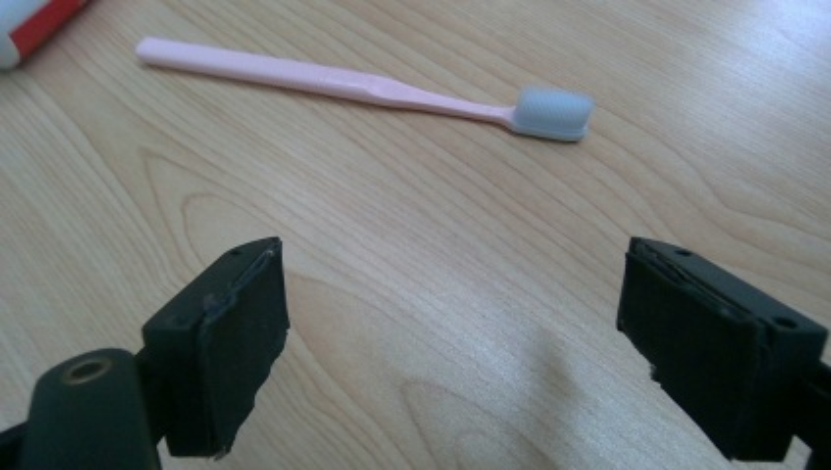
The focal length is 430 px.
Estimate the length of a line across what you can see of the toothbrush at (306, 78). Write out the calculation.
Real span ≈ 18.5 cm
Opposite edges: (137, 54), (587, 119)
Apparent span = √((587 - 137)² + (119 - 54)²) = 455 px
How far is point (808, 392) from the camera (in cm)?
6.1
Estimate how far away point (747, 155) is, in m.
0.161
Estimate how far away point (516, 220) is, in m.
0.147
